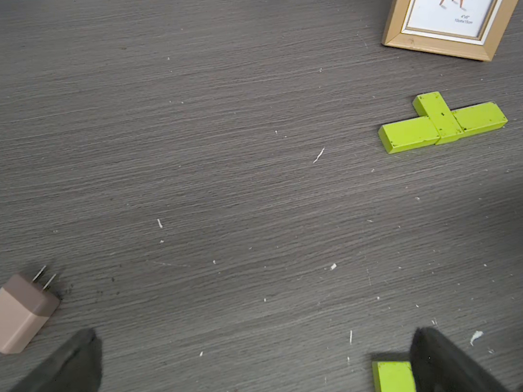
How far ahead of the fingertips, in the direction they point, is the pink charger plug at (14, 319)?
approximately 118 mm
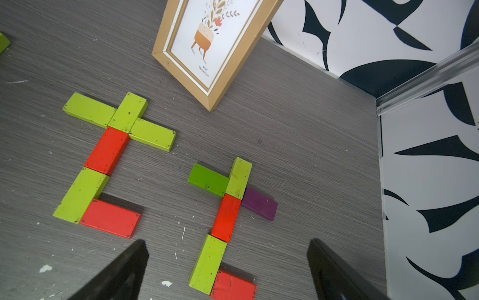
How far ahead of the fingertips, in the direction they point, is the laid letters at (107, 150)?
approximately 141 mm
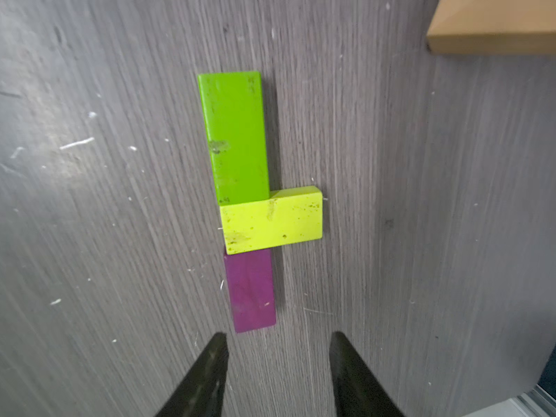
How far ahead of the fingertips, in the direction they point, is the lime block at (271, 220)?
approximately 56 mm
